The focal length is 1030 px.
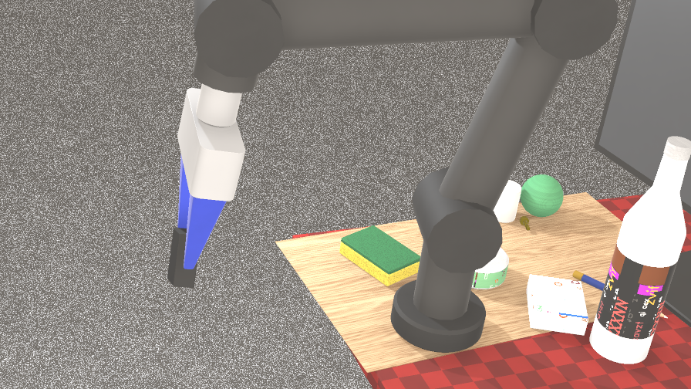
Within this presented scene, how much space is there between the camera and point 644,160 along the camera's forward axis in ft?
5.038

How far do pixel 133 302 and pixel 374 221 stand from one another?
76.6 cm

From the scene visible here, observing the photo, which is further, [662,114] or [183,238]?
[662,114]

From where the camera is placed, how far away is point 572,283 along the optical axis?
1.413 metres

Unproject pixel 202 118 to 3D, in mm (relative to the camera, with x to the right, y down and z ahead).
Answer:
(-157, -84, 1131)

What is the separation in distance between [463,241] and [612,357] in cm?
27.2

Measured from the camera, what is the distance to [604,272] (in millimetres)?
1500

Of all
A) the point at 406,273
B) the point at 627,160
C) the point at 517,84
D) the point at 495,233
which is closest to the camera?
the point at 517,84

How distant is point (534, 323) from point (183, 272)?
0.468 meters

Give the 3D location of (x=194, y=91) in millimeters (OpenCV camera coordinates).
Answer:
(-176, -120, 1198)

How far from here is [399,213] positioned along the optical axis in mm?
2985

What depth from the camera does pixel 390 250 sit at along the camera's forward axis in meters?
1.438

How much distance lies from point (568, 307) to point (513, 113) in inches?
13.11

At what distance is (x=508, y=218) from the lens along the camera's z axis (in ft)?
5.206

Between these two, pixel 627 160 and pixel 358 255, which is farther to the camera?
pixel 627 160

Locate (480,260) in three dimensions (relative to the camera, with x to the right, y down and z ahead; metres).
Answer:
(0.162, 0.079, 1.237)

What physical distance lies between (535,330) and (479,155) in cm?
29.7

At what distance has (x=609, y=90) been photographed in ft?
5.171

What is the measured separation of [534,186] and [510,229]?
0.076 meters

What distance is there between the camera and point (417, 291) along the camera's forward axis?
1.304m

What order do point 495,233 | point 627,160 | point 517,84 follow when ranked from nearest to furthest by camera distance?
point 517,84, point 495,233, point 627,160

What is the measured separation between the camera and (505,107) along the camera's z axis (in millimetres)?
1159
